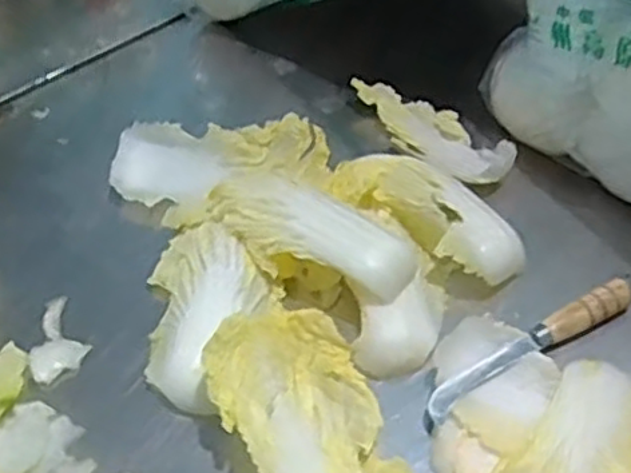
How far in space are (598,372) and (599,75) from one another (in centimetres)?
24.8

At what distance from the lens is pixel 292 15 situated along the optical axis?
37.10 inches

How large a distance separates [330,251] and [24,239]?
31.4 cm

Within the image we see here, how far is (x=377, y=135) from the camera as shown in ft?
2.729

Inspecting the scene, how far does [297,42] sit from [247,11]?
2.63 inches

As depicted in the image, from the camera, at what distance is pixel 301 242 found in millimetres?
671

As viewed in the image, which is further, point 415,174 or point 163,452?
point 415,174

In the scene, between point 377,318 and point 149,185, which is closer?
point 377,318

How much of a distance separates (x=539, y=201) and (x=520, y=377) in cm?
20.9

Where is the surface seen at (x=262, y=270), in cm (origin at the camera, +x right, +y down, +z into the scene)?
(-4.4, 2.9, 68.9)

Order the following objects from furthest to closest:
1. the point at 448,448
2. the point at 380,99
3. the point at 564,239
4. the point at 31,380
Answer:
the point at 380,99
the point at 564,239
the point at 31,380
the point at 448,448

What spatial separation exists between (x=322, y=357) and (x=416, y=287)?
0.356 feet

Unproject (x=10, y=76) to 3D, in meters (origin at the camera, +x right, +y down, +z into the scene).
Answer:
(-0.396, -0.207, 1.080)

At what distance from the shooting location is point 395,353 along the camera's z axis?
2.164 ft

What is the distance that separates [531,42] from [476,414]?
34.8cm

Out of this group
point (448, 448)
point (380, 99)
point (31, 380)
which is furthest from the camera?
point (380, 99)

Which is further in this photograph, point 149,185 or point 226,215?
point 149,185

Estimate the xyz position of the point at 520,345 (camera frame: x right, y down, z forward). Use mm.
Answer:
(165, 88, 652)

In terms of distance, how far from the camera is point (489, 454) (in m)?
0.594

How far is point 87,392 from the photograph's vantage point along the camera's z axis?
2.190 ft

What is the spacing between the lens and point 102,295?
733 mm

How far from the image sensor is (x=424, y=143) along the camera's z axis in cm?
81.6

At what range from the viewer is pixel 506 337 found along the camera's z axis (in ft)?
2.164
